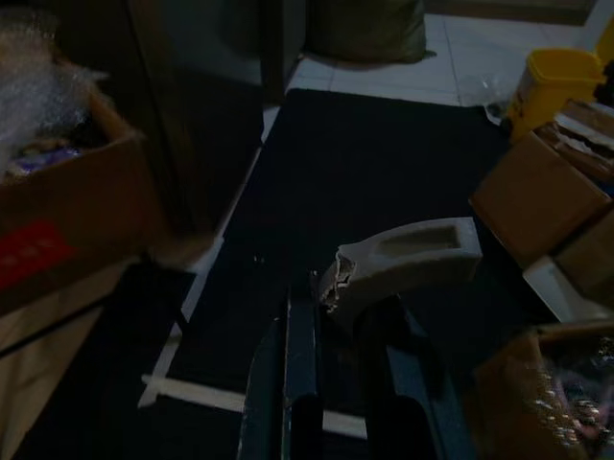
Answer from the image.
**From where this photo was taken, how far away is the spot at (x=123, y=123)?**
Roughly 45.2 centimetres

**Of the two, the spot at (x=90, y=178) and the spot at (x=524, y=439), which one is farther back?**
The spot at (x=524, y=439)

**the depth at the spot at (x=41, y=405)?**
Roughly 75.7 centimetres

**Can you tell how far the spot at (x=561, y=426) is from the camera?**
Roughly 44.2 centimetres

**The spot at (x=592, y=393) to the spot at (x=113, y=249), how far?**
Roughly 59.8 centimetres

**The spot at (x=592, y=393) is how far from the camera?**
Roughly 44.0 centimetres

